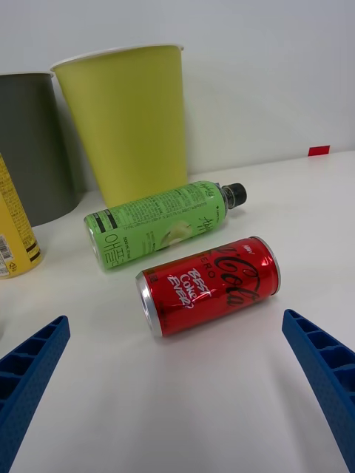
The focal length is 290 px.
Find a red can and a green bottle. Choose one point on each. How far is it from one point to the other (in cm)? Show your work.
Red can: pixel (171, 298), depth ≈ 20.4 cm
Green bottle: pixel (117, 235), depth ≈ 30.3 cm
Difference across the image ≈ 7.3 cm
Depth difference = 30.3 − 20.4 = 9.9 cm
Distance = √(difference across the image² + depth difference²) = √(7.3² + 9.9²) = 12.3 cm
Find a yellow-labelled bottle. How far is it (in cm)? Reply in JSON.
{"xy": [18, 248], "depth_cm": 34.1}
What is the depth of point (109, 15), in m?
0.496
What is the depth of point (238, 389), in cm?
18.1
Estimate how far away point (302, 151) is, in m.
0.625
